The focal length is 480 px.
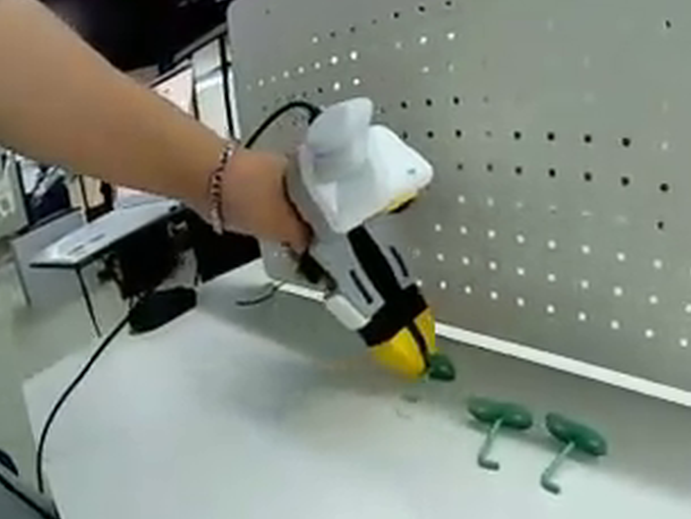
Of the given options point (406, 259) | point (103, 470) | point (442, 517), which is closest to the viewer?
point (442, 517)

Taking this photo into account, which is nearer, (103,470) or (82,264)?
(103,470)

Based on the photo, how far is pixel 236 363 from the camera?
448 millimetres

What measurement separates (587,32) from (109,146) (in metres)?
0.31

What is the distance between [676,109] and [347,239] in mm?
229

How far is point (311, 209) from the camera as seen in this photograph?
1.005 ft

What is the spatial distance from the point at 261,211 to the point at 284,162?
0.04 meters

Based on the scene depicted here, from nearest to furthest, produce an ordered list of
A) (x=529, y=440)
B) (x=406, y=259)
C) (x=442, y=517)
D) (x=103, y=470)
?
(x=442, y=517) → (x=529, y=440) → (x=103, y=470) → (x=406, y=259)

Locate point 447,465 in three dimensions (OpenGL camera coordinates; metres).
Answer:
(0.060, -0.125, -0.267)

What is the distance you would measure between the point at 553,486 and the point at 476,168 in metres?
0.23

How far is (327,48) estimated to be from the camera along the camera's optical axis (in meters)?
0.42

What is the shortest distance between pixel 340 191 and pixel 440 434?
169 mm

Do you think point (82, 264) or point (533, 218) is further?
point (82, 264)

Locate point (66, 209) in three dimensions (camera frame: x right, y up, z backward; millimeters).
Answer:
(-2907, 654, -4359)

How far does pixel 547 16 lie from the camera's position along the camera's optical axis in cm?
26.7

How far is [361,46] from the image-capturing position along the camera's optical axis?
15.48 inches

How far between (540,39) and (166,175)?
261mm

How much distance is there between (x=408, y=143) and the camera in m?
0.39

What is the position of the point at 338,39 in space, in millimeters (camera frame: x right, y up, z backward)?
(-16, 203, -411)

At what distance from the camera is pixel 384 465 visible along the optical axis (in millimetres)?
278

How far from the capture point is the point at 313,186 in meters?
0.30

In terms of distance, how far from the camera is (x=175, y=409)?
1.291ft
